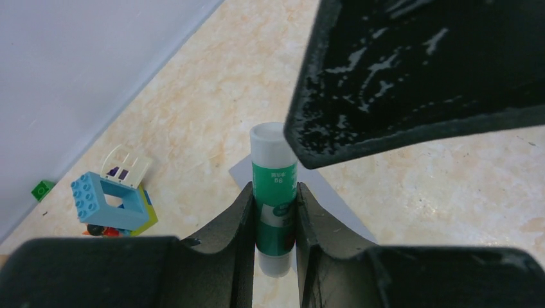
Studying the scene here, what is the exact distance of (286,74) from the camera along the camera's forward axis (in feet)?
1.642

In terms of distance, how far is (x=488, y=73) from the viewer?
0.043m

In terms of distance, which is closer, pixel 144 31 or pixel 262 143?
pixel 262 143

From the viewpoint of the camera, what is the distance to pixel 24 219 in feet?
1.790

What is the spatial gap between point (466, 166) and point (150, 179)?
19.46 inches

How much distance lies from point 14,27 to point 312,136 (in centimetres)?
56.2

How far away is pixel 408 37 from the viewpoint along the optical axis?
0.147ft

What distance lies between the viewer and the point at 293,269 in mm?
375

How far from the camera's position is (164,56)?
0.607 m

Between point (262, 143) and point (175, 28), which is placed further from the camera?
point (175, 28)

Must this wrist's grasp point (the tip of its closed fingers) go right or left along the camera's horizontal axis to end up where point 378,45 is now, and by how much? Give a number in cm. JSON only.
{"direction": "right", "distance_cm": 1.7}

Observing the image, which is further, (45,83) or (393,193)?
(45,83)

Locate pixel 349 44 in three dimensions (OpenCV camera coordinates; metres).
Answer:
(0.013, -0.019, 0.048)

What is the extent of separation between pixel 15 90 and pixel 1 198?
8.55 inches

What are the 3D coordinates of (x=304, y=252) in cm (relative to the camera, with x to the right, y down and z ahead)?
(1.0, 3.4, 9.5)

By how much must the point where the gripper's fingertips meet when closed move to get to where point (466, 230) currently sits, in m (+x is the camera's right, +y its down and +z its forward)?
(0.235, 0.076, 0.191)

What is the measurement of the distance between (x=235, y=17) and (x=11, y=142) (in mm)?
476

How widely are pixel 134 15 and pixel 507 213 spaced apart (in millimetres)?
679

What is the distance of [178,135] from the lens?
0.510m

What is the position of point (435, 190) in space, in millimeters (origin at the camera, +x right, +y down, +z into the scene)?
(210, 49, 366)

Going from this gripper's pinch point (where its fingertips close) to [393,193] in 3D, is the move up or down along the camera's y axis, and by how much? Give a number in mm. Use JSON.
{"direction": "down", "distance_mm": 35}

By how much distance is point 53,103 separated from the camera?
1.634 ft

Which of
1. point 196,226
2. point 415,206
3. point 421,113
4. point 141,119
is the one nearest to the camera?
point 421,113

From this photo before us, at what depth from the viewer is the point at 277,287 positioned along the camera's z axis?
371 mm

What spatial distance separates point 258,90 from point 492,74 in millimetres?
476

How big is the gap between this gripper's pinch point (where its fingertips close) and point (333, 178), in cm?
27.2

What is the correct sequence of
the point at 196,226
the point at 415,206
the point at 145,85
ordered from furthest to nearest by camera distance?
the point at 145,85 > the point at 196,226 > the point at 415,206
